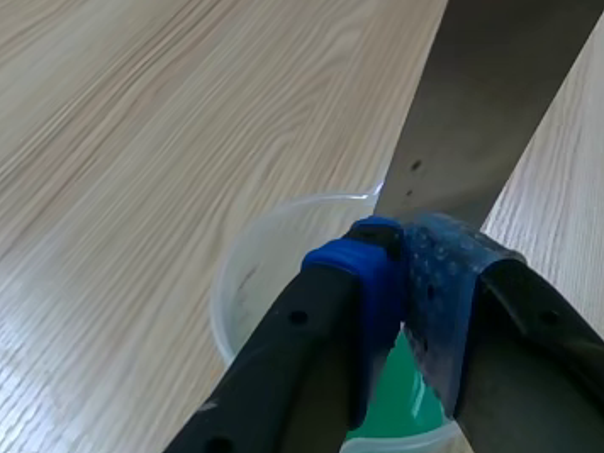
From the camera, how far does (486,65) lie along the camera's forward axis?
122mm

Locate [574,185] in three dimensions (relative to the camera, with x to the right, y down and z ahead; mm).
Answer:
(156, -23, 370)

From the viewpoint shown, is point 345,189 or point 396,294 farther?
point 345,189

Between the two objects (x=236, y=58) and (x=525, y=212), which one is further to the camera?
(x=236, y=58)

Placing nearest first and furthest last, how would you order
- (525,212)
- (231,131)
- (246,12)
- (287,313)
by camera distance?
(287,313) < (525,212) < (231,131) < (246,12)

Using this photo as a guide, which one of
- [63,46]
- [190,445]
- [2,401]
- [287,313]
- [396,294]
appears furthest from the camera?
[63,46]

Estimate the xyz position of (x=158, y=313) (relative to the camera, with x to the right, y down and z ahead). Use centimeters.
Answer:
(-6.2, 3.8, 29.6)

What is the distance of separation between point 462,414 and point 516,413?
2.0 cm

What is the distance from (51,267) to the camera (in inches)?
12.13

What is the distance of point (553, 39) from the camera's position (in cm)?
11.9

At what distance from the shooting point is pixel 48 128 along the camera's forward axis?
367 mm

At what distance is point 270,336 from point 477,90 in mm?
66

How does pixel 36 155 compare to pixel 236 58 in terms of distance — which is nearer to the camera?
pixel 36 155

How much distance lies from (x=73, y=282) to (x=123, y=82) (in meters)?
0.145

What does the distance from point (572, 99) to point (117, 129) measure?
28.4 cm

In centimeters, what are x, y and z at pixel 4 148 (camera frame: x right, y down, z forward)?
(-15.3, -4.0, 35.5)

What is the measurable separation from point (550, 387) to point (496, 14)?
0.218ft

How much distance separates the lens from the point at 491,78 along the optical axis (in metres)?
0.124

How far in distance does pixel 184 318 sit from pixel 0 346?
73mm

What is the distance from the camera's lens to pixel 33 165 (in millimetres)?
348

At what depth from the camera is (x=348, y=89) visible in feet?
1.349

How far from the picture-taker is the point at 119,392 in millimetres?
271

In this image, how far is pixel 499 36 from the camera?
11.8 centimetres
